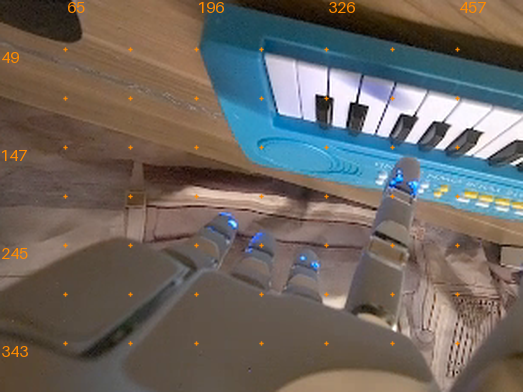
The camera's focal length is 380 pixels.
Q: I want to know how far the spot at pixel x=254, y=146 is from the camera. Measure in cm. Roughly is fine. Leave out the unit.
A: 29
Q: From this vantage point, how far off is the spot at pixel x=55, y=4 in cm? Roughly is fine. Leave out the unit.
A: 21
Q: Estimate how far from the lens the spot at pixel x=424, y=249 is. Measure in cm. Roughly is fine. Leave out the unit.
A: 79
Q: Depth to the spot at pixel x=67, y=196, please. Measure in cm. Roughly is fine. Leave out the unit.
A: 59
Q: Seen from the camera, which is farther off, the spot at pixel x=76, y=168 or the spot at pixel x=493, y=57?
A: spot at pixel x=76, y=168
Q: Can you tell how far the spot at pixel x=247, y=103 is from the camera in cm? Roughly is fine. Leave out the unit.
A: 23
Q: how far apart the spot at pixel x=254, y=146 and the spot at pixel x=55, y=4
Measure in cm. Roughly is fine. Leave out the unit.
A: 13
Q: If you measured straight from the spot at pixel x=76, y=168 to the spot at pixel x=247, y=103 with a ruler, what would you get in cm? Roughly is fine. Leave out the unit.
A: 44
